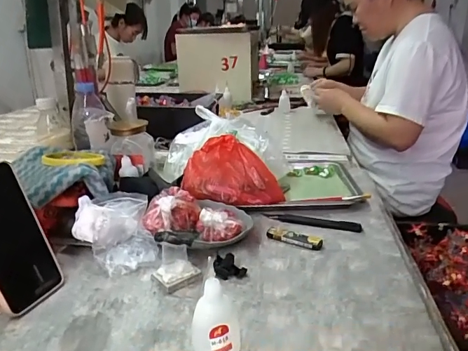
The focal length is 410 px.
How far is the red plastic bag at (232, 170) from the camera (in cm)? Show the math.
Endpoints: (181, 176), (285, 196)
Real span: about 16.7 cm
Span in the image = sqrt((285 - 181)^2 + (196 - 176)^2) = 106 px
Distance = focal length * real span / span in the image = 410 * 16.7 / 106 = 64.6 cm
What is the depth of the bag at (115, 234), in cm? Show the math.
Endpoints: (71, 234), (150, 234)
Real span: about 10.8 cm
Span in the image = 150 - 71 = 79 px
Distance = focal length * real span / span in the image = 410 * 10.8 / 79 = 56.1 cm
